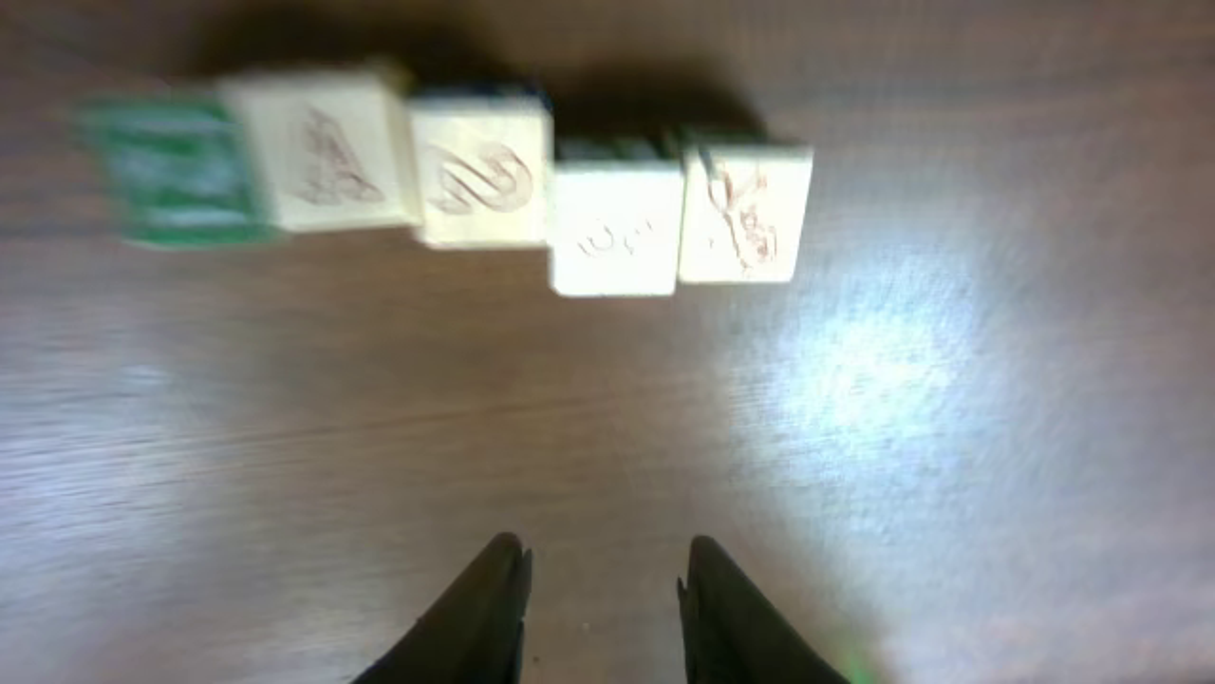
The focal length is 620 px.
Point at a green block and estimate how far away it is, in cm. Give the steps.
Location: (166, 141)
Opposite edges: (116, 195), (243, 150)
Span in the image = sqrt((243 - 116)^2 + (195 - 150)^2) = 135 px
True span ≈ 3.0 cm
Depth = focal length * true span / span in the image = 620 * 3.0 / 135 = 13.8 cm
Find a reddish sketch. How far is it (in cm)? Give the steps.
Location: (504, 183)
Opposite edges: (440, 180), (531, 176)
Span in the image = sqrt((531 - 440)^2 + (180 - 176)^2) = 91 px
True span ≈ 2.1 cm
Depth = focal length * true span / span in the image = 620 * 2.1 / 91 = 14.3 cm
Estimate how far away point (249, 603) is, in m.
0.234
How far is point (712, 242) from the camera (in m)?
0.155
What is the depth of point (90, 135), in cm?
15.4
